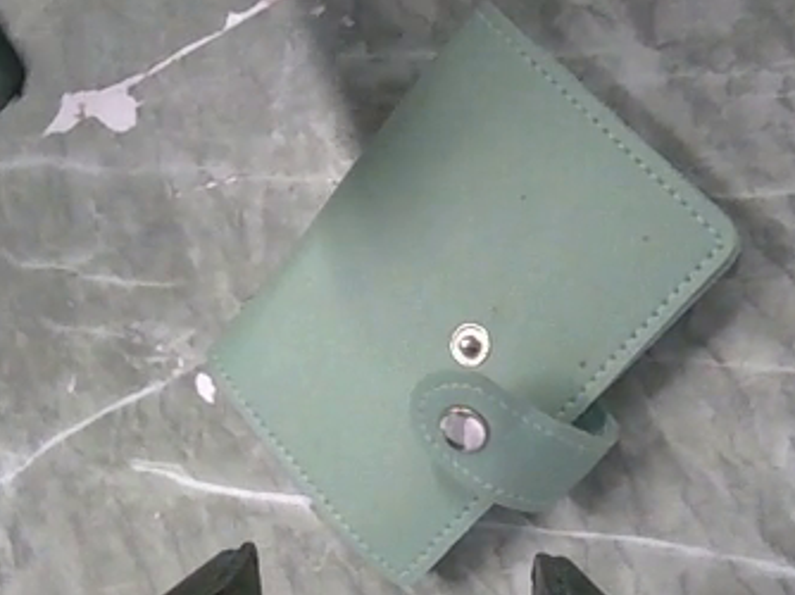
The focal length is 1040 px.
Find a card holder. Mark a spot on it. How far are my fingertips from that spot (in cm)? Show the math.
Where the fingertips would meet: at (390, 577), depth: about 14.9 cm
Card holder: at (512, 248), depth: about 21.2 cm
Forward = object depth - fingertip depth = 21.2 - 14.9 = 6.3 cm
Right of the fingertips: about 2.3 cm
Down from the fingertips: about -5.9 cm
Straight-line distance = sqrt(forward^2 + right^2 + down^2) = sqrt(6.3^2 + 2.3^2 + (-5.9)^2) = 8.9 cm
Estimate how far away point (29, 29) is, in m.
0.29
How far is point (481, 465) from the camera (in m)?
0.20
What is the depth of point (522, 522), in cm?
23.3
